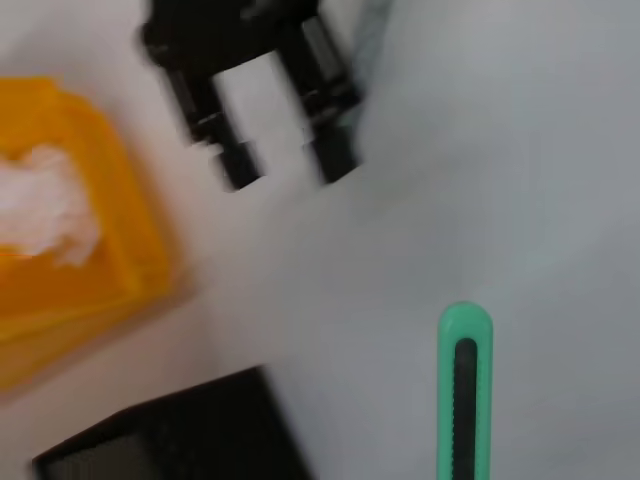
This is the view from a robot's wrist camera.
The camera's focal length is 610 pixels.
does the trash can near (75,235) sit further than 52 centimetres away from the lens
Return JSON.
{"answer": false}
Depth estimate for point (42,158), please. (in centimetres) Return JSON.
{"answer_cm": 35.7}
Depth of point (200,199) from the viewer (centimetres)? Return JSON.
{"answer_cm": 36.8}
need distance the trash can near (75,235) to point (17,38)
(in centimetres) Return JSON.
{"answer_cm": 17.3}
What's the distance from my viewpoint to point (488,68) (centimetres)? Return JSON.
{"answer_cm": 30.0}
distance camera point (494,43)
(in centimetres) Return JSON.
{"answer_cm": 30.0}
